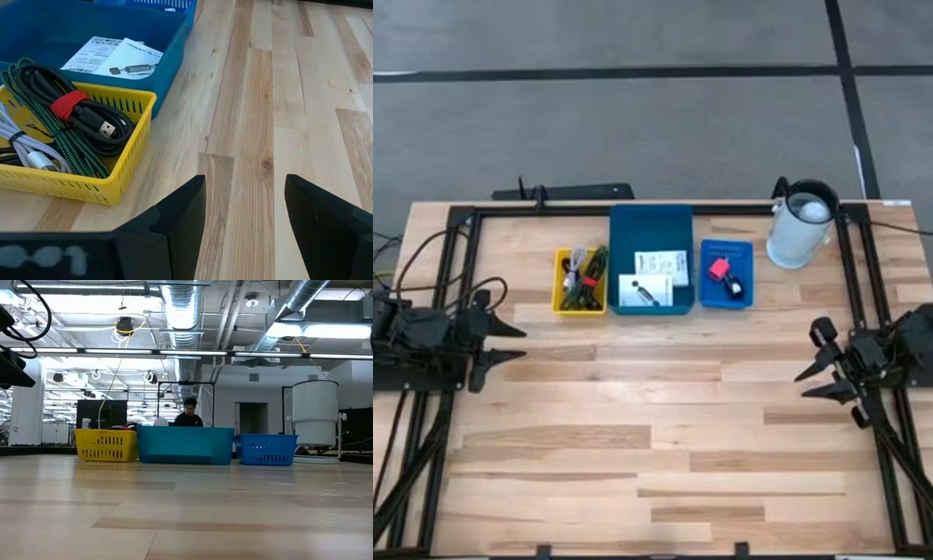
the red strap at 67,104 depth value: 224mm
gripper lateral delta to the red strap at 67,104: 152mm to the left
Up/down (gripper camera) from the gripper axis to the red strap at 67,104: Up
